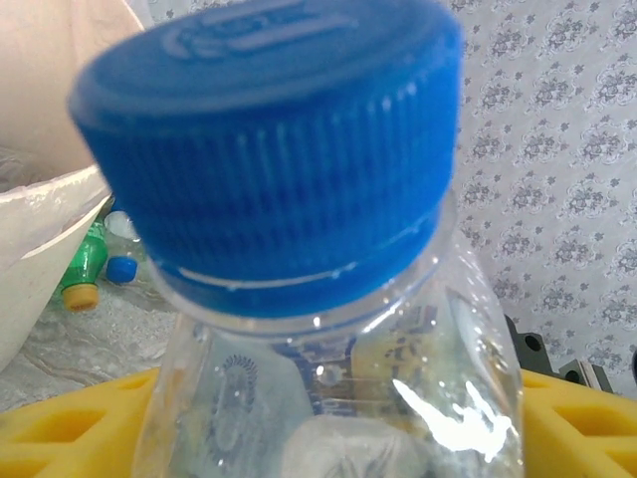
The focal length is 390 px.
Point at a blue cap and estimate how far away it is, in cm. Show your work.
Pixel: (120, 266)
Edges: (121, 256), (121, 283)
Apparent size = 283 - 256 = 27 px
Real size ≈ 3.1 cm
Depth = focal length · real size / apparent size = 390 · 3.1 / 27 = 44.8 cm
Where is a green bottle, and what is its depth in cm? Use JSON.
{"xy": [81, 296], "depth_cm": 37.8}
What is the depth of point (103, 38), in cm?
25.5
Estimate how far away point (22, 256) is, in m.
0.163
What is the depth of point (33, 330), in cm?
37.3
